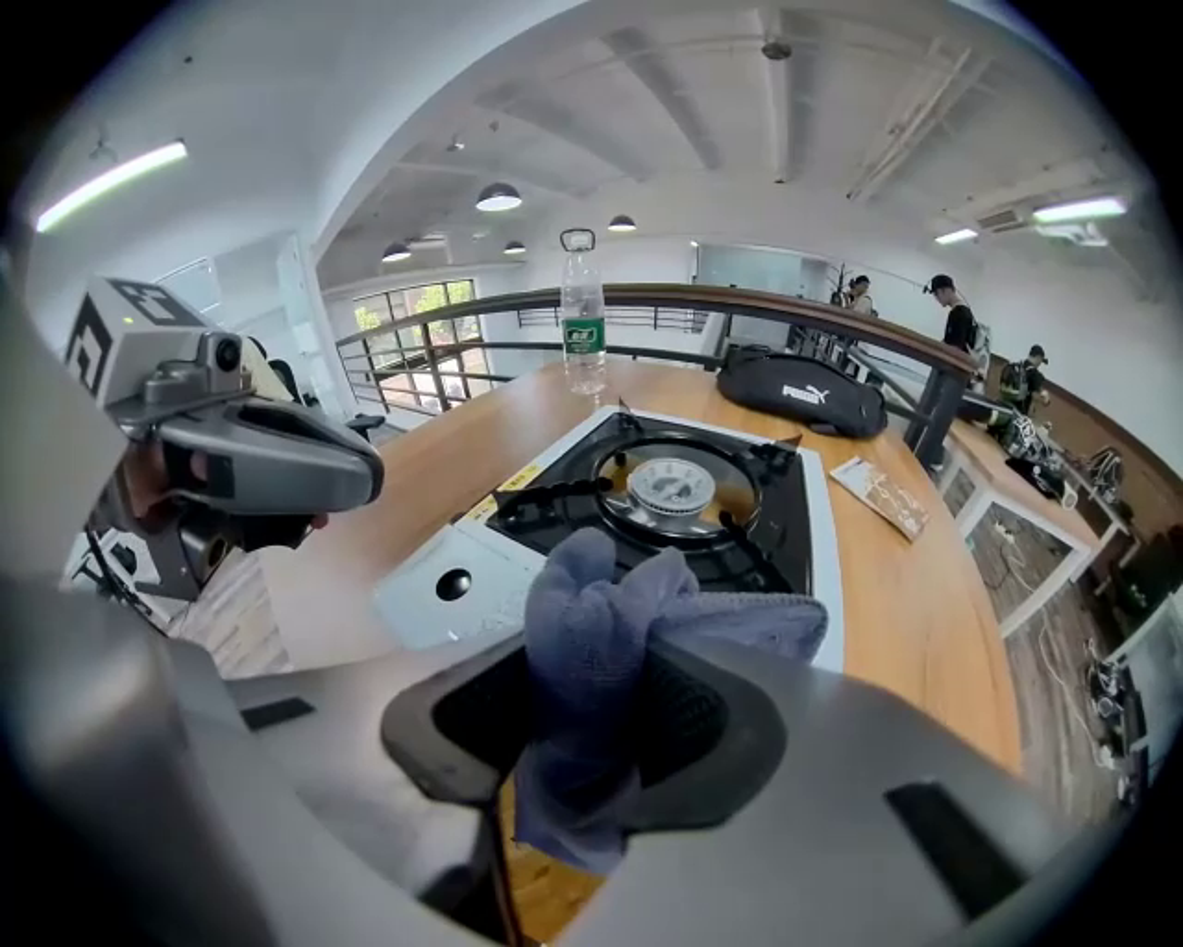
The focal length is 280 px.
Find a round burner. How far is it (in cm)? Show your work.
Position in the image: (671, 489)
Edges: (629, 487), (714, 487)
Span in pixels = 714 - 629 = 85 px
Actual span: about 6.8 cm
Depth = focal length * actual span / span in pixels = 280 * 6.8 / 85 = 22.4 cm
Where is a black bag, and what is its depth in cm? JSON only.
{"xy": [810, 393], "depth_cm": 44.2}
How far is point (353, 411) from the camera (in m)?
2.75
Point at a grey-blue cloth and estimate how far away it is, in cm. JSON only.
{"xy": [588, 629], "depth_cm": 7.4}
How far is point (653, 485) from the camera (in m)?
0.23
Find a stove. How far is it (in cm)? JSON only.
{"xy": [736, 502], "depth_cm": 19.4}
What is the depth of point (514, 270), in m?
5.39
